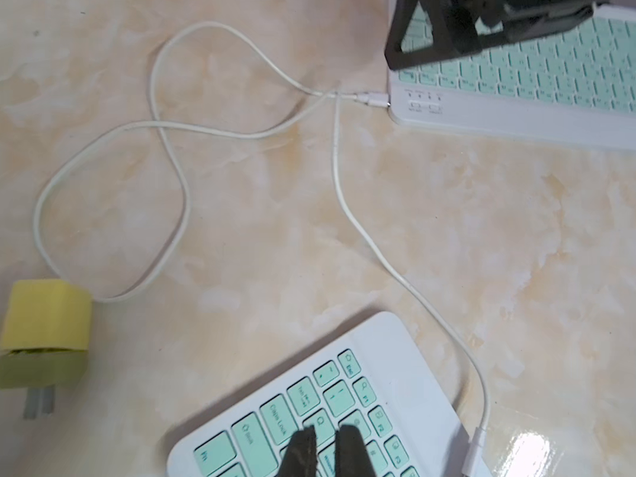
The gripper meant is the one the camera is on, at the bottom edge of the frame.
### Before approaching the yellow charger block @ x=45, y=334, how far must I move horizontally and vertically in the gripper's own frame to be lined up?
left 13.2 centimetres and down 4.1 centimetres

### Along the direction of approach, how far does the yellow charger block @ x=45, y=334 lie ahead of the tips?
8.6 centimetres

